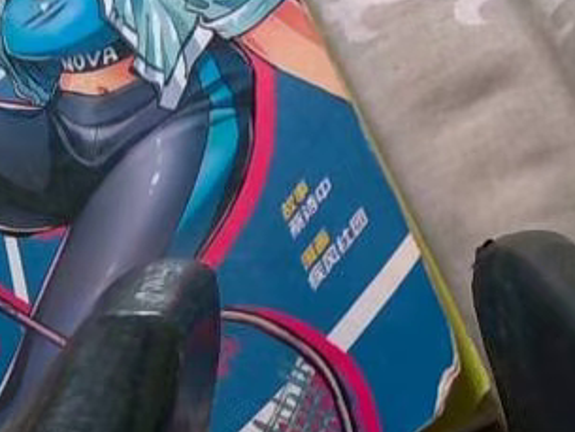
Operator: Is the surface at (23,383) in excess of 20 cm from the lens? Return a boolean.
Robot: False
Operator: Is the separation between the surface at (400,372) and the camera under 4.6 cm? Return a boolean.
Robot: False
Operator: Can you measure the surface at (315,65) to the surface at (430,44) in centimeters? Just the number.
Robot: 2.3
